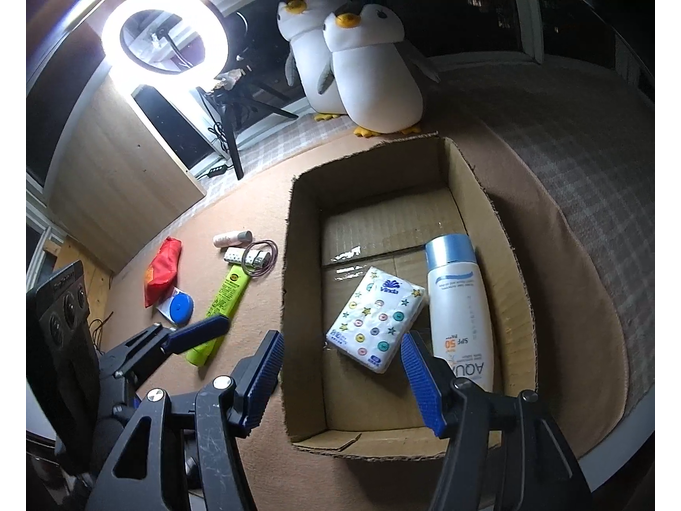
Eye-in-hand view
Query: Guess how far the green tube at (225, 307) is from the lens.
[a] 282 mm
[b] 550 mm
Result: a
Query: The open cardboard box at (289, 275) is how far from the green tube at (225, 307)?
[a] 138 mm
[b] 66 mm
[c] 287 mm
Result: a
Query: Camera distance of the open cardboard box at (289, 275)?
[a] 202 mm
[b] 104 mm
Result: a
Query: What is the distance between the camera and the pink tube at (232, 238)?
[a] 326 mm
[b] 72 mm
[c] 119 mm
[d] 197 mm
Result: a
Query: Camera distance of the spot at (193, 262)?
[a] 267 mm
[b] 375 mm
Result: b
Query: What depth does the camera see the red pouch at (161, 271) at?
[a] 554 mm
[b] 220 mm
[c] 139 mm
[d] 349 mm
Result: d
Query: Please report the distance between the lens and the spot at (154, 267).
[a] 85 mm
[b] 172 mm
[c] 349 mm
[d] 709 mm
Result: c
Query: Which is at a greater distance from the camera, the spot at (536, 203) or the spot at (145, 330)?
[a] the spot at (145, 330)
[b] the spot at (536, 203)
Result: b
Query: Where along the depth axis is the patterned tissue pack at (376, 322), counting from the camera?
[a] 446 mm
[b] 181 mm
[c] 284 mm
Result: b
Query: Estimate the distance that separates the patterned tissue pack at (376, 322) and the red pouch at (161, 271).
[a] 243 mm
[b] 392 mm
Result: b
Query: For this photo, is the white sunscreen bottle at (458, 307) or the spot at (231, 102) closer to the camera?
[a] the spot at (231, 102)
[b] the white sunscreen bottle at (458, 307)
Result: b
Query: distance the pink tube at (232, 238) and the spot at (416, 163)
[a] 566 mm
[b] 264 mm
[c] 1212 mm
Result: b
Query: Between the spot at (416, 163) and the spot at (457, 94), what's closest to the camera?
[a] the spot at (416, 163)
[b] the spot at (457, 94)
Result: a
